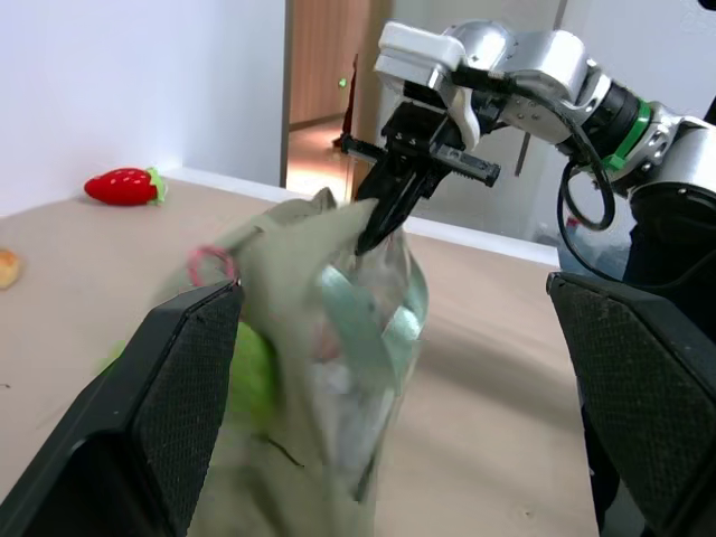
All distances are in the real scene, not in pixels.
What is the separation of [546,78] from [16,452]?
1.385 feet

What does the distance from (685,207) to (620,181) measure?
0.05 meters

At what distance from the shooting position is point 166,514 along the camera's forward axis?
0.212 ft

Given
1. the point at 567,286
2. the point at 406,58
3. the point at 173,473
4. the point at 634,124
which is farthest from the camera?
the point at 634,124

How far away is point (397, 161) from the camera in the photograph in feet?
0.97

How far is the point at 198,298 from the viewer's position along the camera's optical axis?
8.5 cm

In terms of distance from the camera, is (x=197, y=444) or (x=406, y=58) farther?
(x=406, y=58)

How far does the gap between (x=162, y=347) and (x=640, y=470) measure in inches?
3.07

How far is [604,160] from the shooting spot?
13.04 inches

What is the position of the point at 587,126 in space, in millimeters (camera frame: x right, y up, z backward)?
(162, 101, -314)

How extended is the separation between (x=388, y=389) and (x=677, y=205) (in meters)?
0.26

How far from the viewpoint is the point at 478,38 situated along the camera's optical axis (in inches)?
11.70

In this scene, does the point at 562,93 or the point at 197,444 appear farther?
the point at 562,93

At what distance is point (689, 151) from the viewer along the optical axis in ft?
1.05

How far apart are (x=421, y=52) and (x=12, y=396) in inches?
14.64

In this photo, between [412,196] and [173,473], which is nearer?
[173,473]

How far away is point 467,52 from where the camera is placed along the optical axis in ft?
0.97

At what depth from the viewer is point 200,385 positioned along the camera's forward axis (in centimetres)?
7.7

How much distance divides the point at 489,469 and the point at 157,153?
2.651 ft

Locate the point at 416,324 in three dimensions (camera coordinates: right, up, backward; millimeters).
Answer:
(42, -43, -331)

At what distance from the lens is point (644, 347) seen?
0.07 m

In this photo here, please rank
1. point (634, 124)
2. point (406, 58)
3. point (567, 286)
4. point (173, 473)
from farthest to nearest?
point (634, 124) → point (406, 58) → point (567, 286) → point (173, 473)

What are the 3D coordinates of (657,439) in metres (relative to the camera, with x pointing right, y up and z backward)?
(0.045, -0.026, -0.066)
